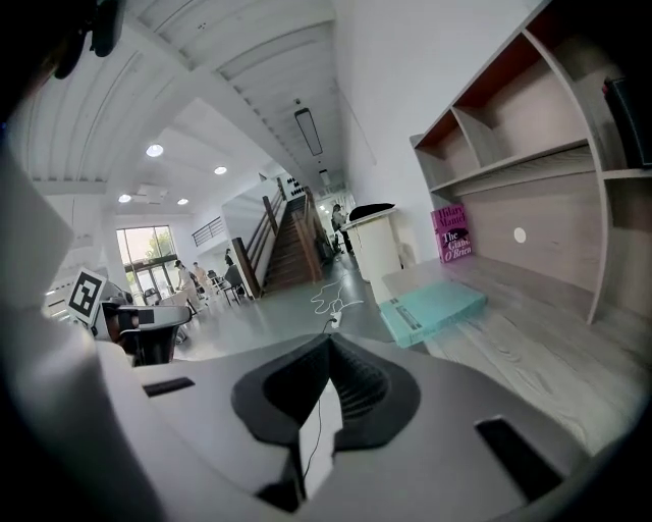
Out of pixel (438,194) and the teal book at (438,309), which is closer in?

That's the teal book at (438,309).

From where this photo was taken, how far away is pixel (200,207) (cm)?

I'd estimate 374.4 cm.

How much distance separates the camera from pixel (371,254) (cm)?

That's 113.9 cm.

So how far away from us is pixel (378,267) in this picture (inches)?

Estimated at 45.2 in.

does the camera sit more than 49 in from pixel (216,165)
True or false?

true

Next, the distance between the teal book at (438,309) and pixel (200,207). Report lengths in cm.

Close to 568.8 cm.

